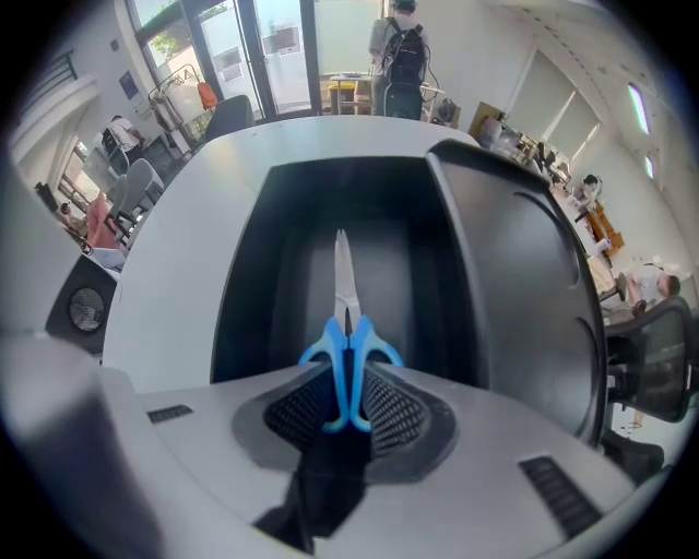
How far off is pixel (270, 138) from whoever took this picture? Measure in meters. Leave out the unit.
0.261
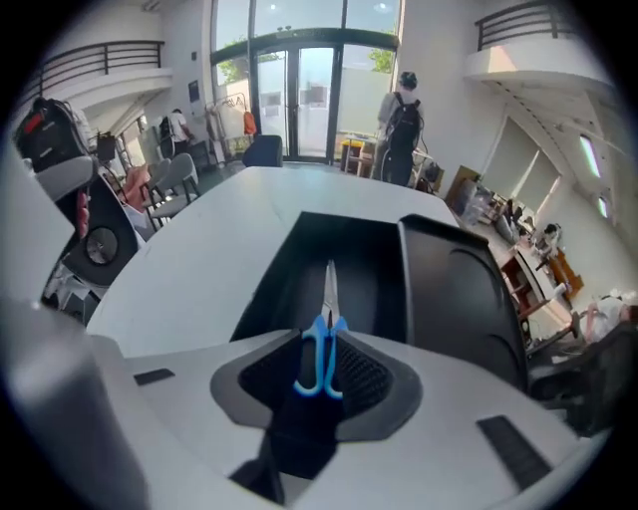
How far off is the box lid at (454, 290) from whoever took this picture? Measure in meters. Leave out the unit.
0.113
